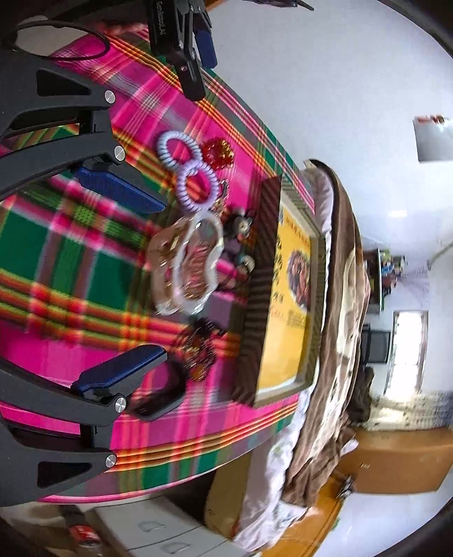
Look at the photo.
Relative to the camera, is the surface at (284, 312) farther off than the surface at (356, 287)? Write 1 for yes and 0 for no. 0
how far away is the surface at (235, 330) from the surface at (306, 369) Approximately 24.7 cm
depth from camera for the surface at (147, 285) Approximately 16.8 cm
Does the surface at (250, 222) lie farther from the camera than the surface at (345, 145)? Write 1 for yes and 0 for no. 0
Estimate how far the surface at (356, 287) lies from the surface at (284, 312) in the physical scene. Approximately 103.1 cm
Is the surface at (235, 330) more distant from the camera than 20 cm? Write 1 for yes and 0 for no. 1
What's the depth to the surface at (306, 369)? Approximately 38.5 cm
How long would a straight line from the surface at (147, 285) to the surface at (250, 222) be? Approximately 14.1 cm
